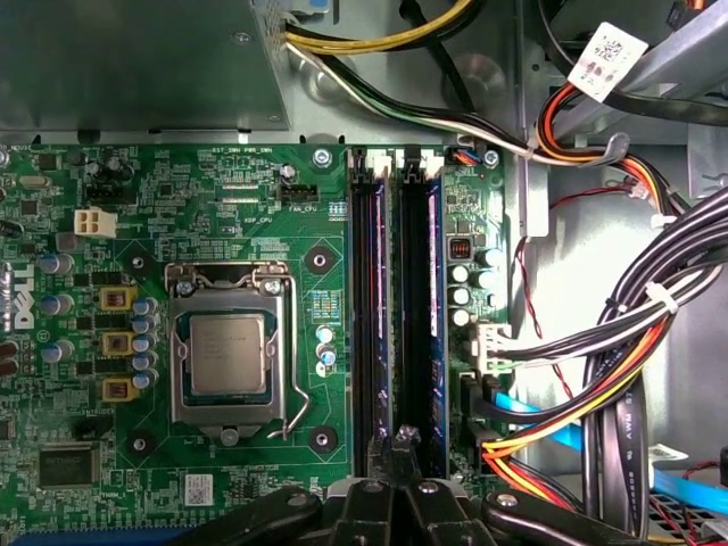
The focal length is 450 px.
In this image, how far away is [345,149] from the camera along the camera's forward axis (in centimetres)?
19.2

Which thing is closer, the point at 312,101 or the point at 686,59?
the point at 686,59

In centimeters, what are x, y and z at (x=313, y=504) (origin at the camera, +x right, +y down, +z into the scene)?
(-1.0, 4.8, 9.6)

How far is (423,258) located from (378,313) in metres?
0.029

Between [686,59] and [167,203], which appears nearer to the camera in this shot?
[686,59]

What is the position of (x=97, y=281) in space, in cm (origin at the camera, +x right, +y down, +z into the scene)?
(-11.0, 0.1, 18.5)

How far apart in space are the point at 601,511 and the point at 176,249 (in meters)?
0.183

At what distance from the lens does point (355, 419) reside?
187 millimetres

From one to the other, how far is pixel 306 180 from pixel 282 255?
33mm

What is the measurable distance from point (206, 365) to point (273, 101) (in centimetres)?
10.7

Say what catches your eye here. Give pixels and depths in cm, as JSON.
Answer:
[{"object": "processor socket", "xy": [229, 353], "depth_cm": 18.2}, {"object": "green motherboard", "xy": [229, 205], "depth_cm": 18.9}]

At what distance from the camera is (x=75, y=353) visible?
18.4 cm

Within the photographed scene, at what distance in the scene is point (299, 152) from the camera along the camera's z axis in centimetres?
19.1

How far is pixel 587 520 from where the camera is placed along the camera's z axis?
9.0cm

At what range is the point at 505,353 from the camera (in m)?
0.165

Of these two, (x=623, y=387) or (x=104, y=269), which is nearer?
(x=623, y=387)

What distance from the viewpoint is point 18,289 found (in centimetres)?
18.4

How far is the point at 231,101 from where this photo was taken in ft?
0.549
